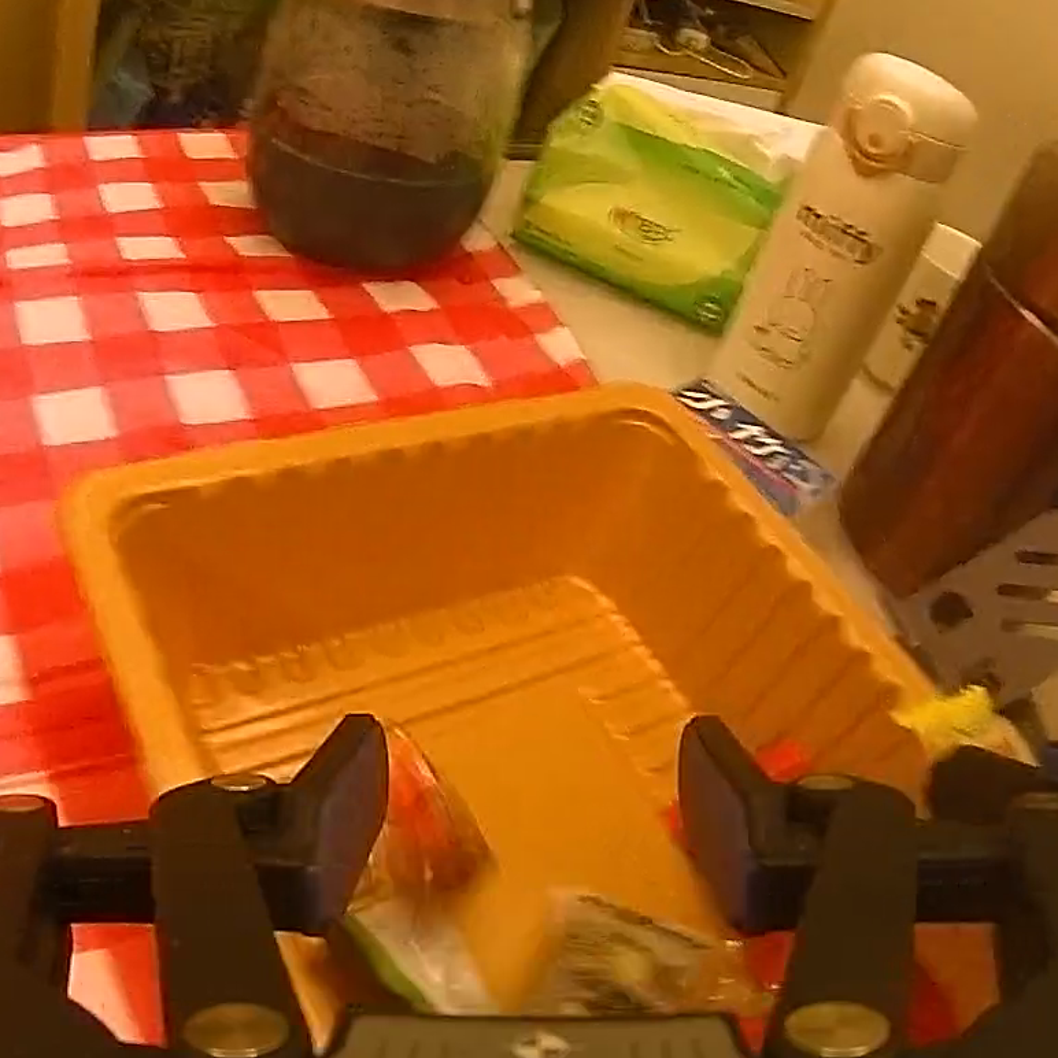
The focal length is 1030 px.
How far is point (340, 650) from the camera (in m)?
0.32
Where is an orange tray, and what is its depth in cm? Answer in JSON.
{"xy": [531, 583], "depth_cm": 36.5}
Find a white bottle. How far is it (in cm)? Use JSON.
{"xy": [850, 230], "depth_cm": 41.7}
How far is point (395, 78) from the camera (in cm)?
42.0
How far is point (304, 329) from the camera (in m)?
0.44
